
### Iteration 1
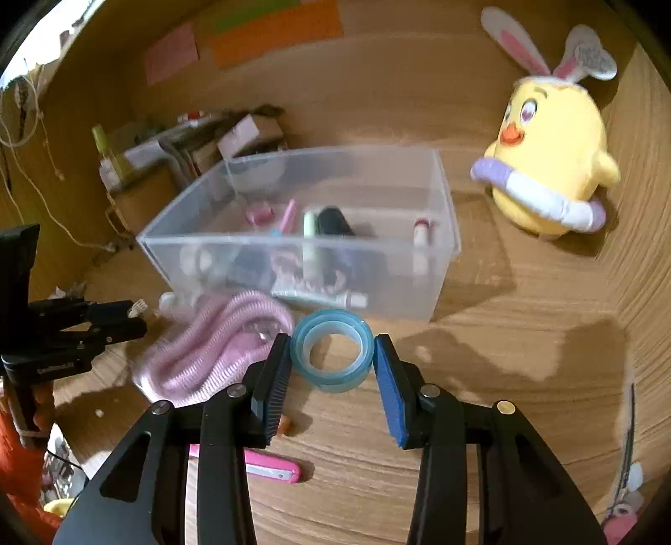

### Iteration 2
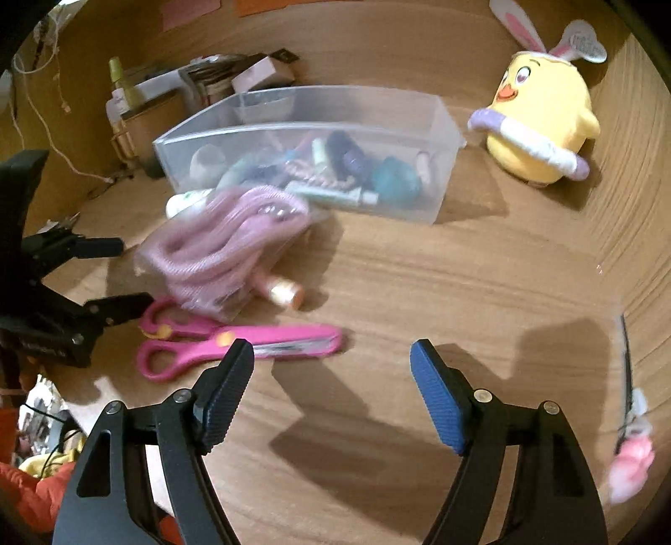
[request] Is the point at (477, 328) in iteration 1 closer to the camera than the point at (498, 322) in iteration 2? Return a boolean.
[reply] false
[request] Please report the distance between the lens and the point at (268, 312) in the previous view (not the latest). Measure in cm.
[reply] about 18.2 centimetres
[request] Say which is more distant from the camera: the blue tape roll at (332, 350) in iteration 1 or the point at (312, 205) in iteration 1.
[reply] the point at (312, 205) in iteration 1
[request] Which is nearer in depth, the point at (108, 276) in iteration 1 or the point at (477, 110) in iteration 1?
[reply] the point at (477, 110) in iteration 1
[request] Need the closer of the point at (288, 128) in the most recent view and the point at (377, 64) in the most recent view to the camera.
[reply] the point at (288, 128) in the most recent view
